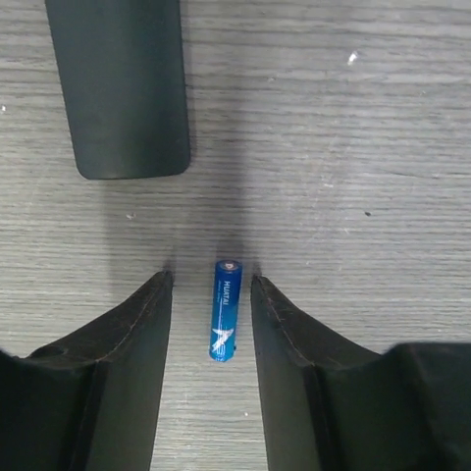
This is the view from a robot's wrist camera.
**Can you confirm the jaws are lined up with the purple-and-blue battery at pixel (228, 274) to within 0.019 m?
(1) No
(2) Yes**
(2)

